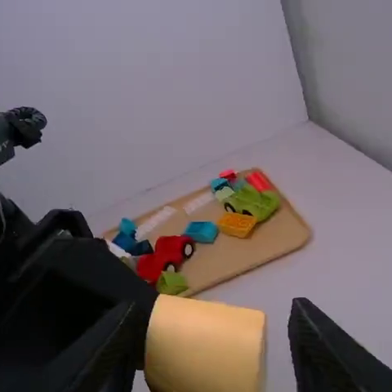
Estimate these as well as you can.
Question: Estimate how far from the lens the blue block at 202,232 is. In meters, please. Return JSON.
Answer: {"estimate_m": 0.53}

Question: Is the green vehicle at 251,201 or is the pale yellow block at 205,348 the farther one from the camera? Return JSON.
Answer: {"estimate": "green vehicle"}

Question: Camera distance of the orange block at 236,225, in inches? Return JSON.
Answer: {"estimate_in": 20}

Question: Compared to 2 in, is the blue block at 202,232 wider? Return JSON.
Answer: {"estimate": false}

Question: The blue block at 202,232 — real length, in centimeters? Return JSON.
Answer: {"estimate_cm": 6}

